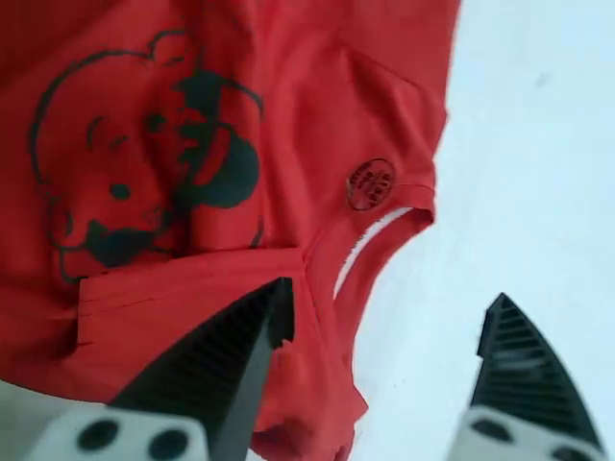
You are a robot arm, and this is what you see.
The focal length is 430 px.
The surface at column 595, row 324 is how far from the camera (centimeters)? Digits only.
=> 26.6
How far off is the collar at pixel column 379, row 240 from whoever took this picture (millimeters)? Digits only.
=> 238
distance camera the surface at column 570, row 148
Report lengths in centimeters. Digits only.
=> 27.0
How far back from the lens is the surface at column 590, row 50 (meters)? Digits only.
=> 0.278
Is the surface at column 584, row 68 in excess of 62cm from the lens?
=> no
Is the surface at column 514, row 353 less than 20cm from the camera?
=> yes
